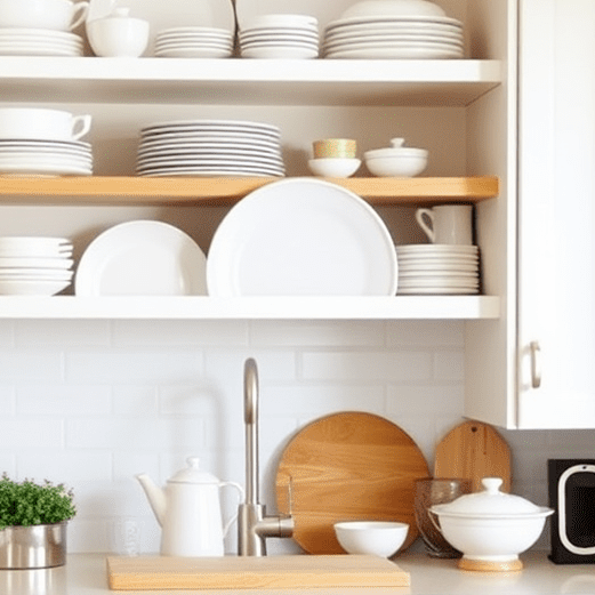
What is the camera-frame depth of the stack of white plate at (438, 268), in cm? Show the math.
Edge pixels: (397, 268), (479, 268)
True size parallel to the image plane: about 16.5 cm
Apparent size = 479 - 397 = 82 px
Focal length: about 1670 px
Depth = focal length * true size / apparent size = 1670 * 16.5 / 82 = 336.0 cm
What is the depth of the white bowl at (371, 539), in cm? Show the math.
Edge pixels: (334, 533), (409, 533)
True size parallel to the image plane: about 15.3 cm
Apparent size = 409 - 334 = 75 px
Depth = focal length * true size / apparent size = 1670 * 15.3 / 75 = 340.7 cm
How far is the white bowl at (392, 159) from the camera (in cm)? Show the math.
Edge pixels: (363, 157), (428, 156)
True size parallel to the image plane: about 13.1 cm
Apparent size = sqrt((428 - 363)^2 + (157 - 156)^2) = 65 px
Depth = focal length * true size / apparent size = 1670 * 13.1 / 65 = 336.6 cm
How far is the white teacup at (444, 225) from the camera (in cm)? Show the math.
Edge pixels: (416, 219), (473, 219)
True size parallel to the image plane: about 11.9 cm
Apparent size = 473 - 416 = 57 px
Depth = focal length * true size / apparent size = 1670 * 11.9 / 57 = 348.6 cm
